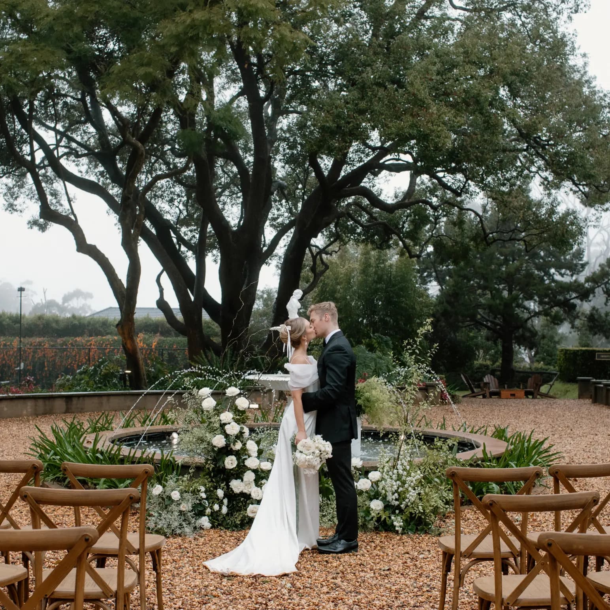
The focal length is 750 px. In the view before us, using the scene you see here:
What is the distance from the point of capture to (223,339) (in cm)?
1617

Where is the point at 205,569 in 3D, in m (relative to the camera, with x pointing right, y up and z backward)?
(-0.59, -1.57, -4.46)

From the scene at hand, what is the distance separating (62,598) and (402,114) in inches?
435

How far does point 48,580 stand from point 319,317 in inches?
107

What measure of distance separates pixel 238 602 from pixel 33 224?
18372mm

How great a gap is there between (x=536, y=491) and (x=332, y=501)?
2194 millimetres

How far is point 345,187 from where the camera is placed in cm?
1636

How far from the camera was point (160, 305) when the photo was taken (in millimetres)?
17828

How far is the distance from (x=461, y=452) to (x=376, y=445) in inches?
57.1

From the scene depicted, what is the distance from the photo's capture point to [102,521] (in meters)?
2.78

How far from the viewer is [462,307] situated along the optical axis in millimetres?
23969

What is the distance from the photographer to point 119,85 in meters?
11.9

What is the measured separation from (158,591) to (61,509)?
2.99 meters

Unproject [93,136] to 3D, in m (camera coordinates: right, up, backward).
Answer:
(-5.30, 4.22, -18.86)

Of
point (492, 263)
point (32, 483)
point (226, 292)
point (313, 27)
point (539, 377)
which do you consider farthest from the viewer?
point (492, 263)

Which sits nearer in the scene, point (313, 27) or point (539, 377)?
point (313, 27)

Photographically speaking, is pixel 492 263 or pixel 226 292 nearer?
pixel 226 292

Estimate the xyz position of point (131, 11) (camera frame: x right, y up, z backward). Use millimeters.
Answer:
(-2828, 4784, -12242)

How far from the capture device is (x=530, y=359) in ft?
117

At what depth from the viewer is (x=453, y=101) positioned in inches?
518

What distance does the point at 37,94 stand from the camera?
14062 millimetres

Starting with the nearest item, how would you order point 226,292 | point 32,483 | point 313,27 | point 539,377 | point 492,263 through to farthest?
point 32,483, point 313,27, point 226,292, point 539,377, point 492,263

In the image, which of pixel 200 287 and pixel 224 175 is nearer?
pixel 200 287
